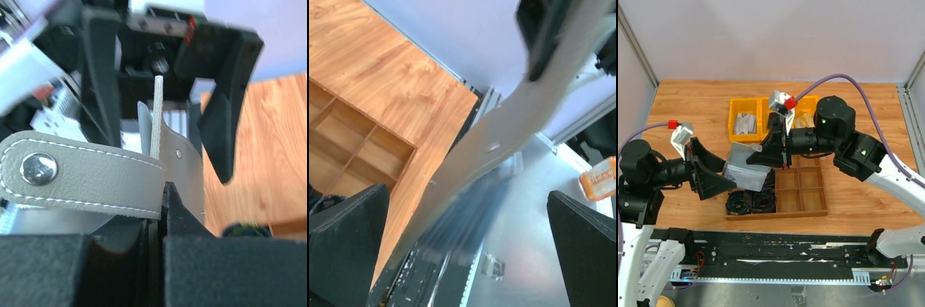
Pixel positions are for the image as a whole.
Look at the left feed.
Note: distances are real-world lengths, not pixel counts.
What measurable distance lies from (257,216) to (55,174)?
0.497m

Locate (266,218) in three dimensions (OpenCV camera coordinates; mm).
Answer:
(213, 120, 501)

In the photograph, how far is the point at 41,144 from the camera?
0.080 metres

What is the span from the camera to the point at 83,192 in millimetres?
84

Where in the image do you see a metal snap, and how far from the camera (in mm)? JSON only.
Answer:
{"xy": [39, 169], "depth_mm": 79}

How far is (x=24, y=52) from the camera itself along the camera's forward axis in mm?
320

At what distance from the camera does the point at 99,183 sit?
86 millimetres

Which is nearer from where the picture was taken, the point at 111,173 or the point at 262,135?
the point at 111,173

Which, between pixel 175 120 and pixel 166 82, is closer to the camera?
pixel 166 82

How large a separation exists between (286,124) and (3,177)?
627mm

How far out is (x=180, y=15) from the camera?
206 millimetres

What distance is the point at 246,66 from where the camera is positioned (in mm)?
219

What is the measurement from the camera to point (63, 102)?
79.4cm

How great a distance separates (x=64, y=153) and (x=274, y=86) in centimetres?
69.7

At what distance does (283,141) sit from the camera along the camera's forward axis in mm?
577

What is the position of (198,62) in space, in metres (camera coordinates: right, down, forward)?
(0.037, -0.075, 0.226)

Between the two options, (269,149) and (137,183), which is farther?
(269,149)

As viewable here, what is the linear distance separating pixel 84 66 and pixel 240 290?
19.9 centimetres
